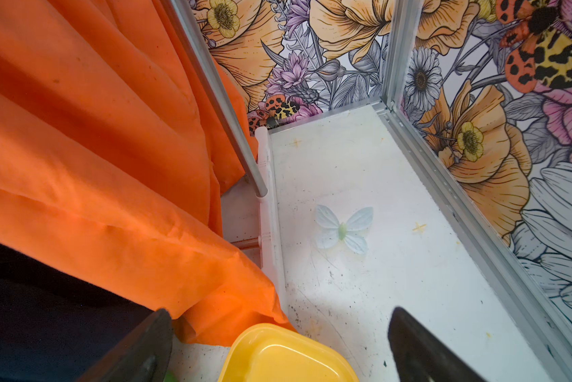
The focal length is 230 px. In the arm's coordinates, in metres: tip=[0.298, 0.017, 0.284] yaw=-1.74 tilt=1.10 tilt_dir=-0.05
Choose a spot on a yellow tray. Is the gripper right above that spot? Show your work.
Yellow tray: at (272, 354)
Spot straight below the gripper: (322, 348)
Gap right in the image ≈ -0.074 m
Gap up in the image ≈ -0.002 m
Image right, in the arm's axes = (cos(yaw), sin(yaw)) = (cos(-1.74), sin(-1.74)) = (-0.168, -0.986)
Image up, in the arm's axes = (-sin(yaw), cos(yaw)) = (0.986, -0.168)
Move = gap right · image right + gap up · image up = -0.074 · (-0.168, -0.986) + (-0.002) · (0.986, -0.168) = (0.010, 0.073) m
Target = tip + move = (0.298, 0.017) + (0.010, 0.073) = (0.308, 0.090) m
Length of the move = √(0.010² + 0.073²) = 0.074 m
Lined up (within 0.02 m)? 0.074 ≥ 0.02, so no
